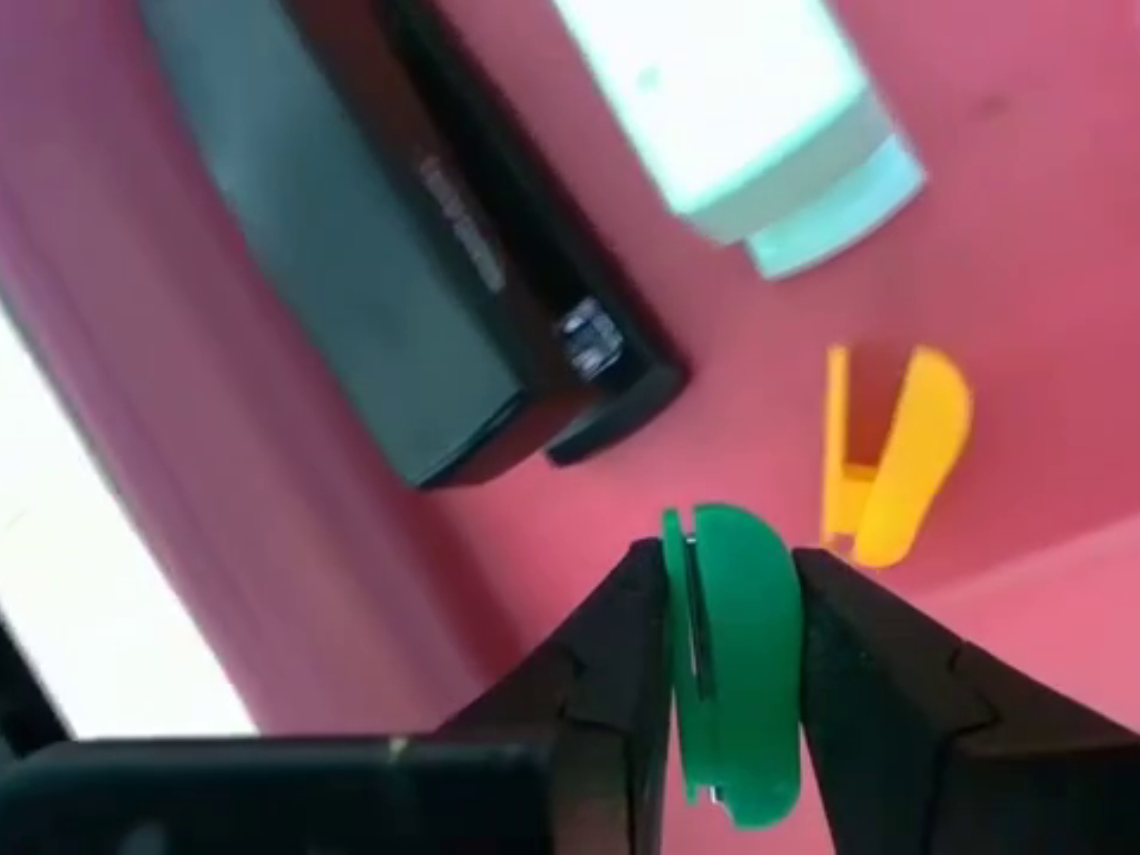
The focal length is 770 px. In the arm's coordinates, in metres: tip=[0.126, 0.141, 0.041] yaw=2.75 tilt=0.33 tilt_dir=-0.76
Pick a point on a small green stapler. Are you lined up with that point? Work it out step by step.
Small green stapler: pixel (735, 666)
Spot straight below the gripper: (783, 471)
Error right in the image ≈ 0.006 m (measured in the arm's xy plane; from this camera angle, the point appears left of the landing spot)
Error up in the image ≈ -0.002 m
Image right, in the arm's axes = (cos(yaw), sin(yaw)) = (cos(2.75), sin(2.75)) = (-0.924, 0.382)
Image up, in the arm's axes = (-sin(yaw), cos(yaw)) = (-0.382, -0.924)
Move = error right · image right + error up · image up = 0.006 · (-0.924, 0.382) + (-0.002) · (-0.382, -0.924) = (-0.005, 0.004) m
Target = tip + move = (0.126, 0.141) + (-0.005, 0.004) = (0.121, 0.145) m
Length of the move = √((-0.005)² + 0.004²) = 0.006 m
Lined up (within 0.02 m)? 0.006 < 0.02, so yes
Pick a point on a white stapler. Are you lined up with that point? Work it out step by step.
White stapler: pixel (756, 108)
Spot straight below the gripper: (783, 471)
Error right in the image ≈ 0.003 m
Error up in the image ≈ 0.061 m
Image right, in the arm's axes = (cos(yaw), sin(yaw)) = (cos(2.75), sin(2.75)) = (-0.924, 0.382)
Image up, in the arm's axes = (-sin(yaw), cos(yaw)) = (-0.382, -0.924)
Move = error right · image right + error up · image up = 0.003 · (-0.924, 0.382) + 0.061 · (-0.382, -0.924) = (-0.026, -0.055) m
Target = tip + move = (0.126, 0.141) + (-0.026, -0.055) = (0.100, 0.086) m
Length of the move = √((-0.026)² + (-0.055)²) = 0.061 m
Lined up (within 0.02 m)? 0.061 ≥ 0.02, so no
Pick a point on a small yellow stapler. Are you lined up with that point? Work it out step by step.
Small yellow stapler: pixel (891, 452)
Spot straight below the gripper: (783, 471)
Error right in the image ≈ 0.021 m
Error up in the image ≈ 0.010 m
Image right, in the arm's axes = (cos(yaw), sin(yaw)) = (cos(2.75), sin(2.75)) = (-0.924, 0.382)
Image up, in the arm's axes = (-sin(yaw), cos(yaw)) = (-0.382, -0.924)
Move = error right · image right + error up · image up = 0.021 · (-0.924, 0.382) + 0.010 · (-0.382, -0.924) = (-0.023, -0.001) m
Target = tip + move = (0.126, 0.141) + (-0.023, -0.001) = (0.103, 0.140) m
Length of the move = √((-0.023)² + (-0.001)²) = 0.023 m
Lined up (within 0.02 m)? 0.023 ≥ 0.02, so no
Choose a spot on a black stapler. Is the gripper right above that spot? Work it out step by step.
Black stapler: pixel (402, 262)
Spot straight below the gripper: (783, 471)
Error right in the image ≈ -0.048 m
Error up in the image ≈ 0.043 m
Image right, in the arm's axes = (cos(yaw), sin(yaw)) = (cos(2.75), sin(2.75)) = (-0.924, 0.382)
Image up, in the arm's axes = (-sin(yaw), cos(yaw)) = (-0.382, -0.924)
Move = error right · image right + error up · image up = -0.048 · (-0.924, 0.382) + 0.043 · (-0.382, -0.924) = (0.028, -0.058) m
Target = tip + move = (0.126, 0.141) + (0.028, -0.058) = (0.154, 0.083) m
Length of the move = √(0.028² + (-0.058)²) = 0.064 m
Lined up (within 0.02 m)? 0.064 ≥ 0.02, so no
